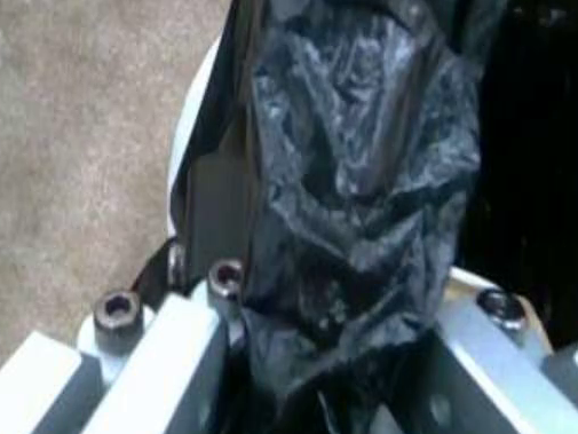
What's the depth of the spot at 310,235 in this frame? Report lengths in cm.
Around 8.3 cm.
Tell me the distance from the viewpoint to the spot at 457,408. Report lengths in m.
The depth is 0.089 m.
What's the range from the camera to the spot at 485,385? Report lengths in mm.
84 mm, roughly.
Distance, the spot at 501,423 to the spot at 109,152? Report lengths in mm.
That's roughly 583 mm.
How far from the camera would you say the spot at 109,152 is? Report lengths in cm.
Looks like 61.1 cm.
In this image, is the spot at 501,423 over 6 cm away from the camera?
Yep.
